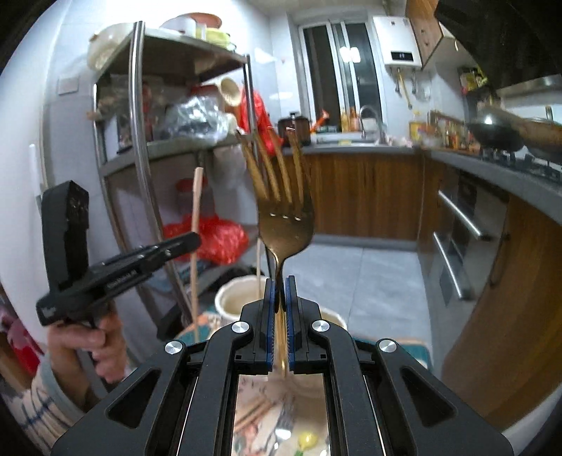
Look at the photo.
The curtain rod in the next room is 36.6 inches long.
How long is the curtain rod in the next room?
36.6 inches
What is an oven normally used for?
It is used for baking or roasting food.
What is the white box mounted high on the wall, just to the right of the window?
A water heater or boiler
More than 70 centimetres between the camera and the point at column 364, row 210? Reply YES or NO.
YES
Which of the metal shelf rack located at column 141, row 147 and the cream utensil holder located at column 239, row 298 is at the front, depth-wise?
The cream utensil holder
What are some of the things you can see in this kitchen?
There is a large fork, a cream container, a metal shelf rack, plastic bags, wooden cabinets, an oven, a pan and a window.
